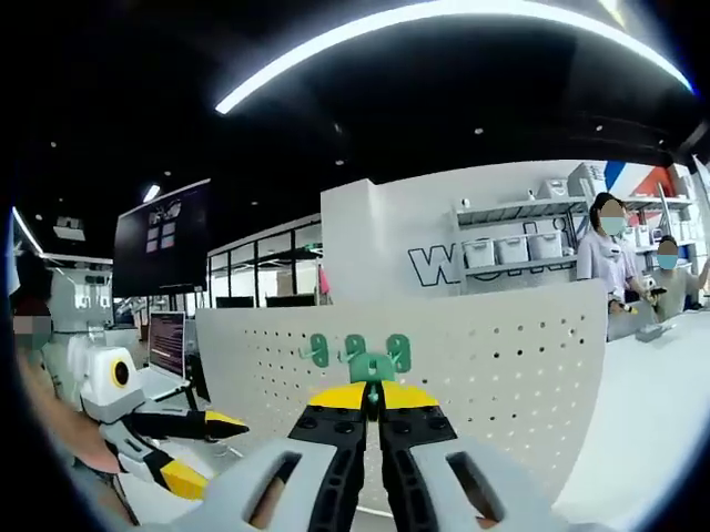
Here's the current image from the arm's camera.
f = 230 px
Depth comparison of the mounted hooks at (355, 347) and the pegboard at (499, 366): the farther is the mounted hooks.
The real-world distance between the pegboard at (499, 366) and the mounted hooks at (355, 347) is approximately 162 millimetres.
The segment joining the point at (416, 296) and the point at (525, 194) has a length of 1845 millimetres.
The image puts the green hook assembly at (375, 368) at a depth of 124 millimetres.
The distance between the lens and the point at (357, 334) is 263 millimetres.
